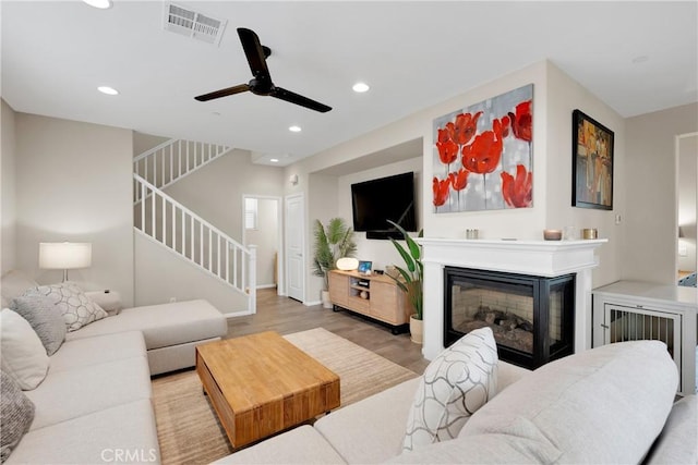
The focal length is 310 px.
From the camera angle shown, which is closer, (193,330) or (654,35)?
(654,35)

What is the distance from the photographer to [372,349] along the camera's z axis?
343 centimetres

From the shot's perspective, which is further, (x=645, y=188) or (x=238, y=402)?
(x=645, y=188)

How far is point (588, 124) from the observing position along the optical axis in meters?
2.79

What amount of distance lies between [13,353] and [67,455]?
2.92ft

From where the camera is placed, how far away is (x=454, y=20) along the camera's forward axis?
6.33 ft

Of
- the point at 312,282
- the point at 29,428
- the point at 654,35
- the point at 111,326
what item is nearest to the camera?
the point at 29,428

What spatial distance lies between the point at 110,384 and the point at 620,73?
423 cm

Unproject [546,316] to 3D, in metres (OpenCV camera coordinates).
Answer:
(1.49, 0.63, 2.35)

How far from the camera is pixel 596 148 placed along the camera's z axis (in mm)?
2920

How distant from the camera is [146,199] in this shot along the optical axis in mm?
5297

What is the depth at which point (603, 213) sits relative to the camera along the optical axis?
3.19m

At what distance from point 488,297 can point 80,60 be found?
3.84 meters

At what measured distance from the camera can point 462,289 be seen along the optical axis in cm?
299

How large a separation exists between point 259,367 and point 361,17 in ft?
7.62

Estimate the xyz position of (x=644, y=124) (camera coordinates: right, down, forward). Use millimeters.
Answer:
(3198, -1170, 3395)

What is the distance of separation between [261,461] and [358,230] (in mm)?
4138

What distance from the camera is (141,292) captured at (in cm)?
406

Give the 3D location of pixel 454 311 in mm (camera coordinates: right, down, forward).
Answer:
(1022, 773, 3041)

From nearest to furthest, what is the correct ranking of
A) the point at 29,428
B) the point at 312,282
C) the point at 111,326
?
the point at 29,428 < the point at 111,326 < the point at 312,282

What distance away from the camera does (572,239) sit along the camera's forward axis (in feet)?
8.46

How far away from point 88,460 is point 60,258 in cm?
282

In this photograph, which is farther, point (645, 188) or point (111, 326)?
point (645, 188)
